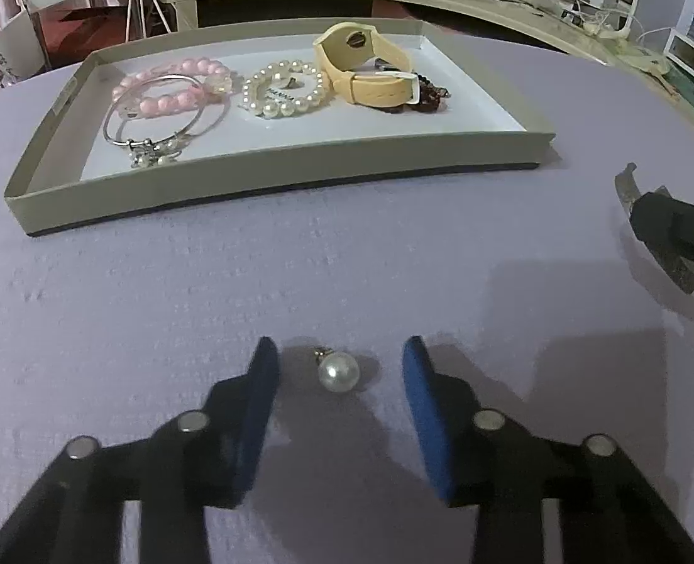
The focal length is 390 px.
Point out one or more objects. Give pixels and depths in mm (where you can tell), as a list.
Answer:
- tray [281, 171]: 165 mm
- tan watch [366, 65]: 270 mm
- pearl pendant [337, 373]: 123 mm
- pink bead bracelet [174, 87]
- lilac counter [29, 322]: 123 mm
- pearl bracelet [285, 90]

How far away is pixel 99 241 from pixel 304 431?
12.5 centimetres

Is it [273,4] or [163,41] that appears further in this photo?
[273,4]

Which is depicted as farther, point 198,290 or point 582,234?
point 582,234

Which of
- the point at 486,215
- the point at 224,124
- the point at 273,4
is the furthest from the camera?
the point at 273,4

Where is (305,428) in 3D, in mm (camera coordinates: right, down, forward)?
(-13, 47, 118)

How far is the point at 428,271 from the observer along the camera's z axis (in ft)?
0.517

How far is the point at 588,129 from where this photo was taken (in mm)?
259

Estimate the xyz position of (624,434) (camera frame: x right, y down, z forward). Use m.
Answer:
(0.112, 0.064, 0.118)

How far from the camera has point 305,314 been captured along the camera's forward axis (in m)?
0.142

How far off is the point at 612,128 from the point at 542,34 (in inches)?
15.16

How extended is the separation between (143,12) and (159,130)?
465 mm

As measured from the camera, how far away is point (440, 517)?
0.103m

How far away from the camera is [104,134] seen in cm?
19.0

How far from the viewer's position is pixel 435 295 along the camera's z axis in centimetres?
15.1

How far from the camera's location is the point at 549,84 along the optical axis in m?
0.304

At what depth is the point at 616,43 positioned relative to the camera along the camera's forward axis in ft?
1.823

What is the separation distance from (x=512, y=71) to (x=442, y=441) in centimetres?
35.6
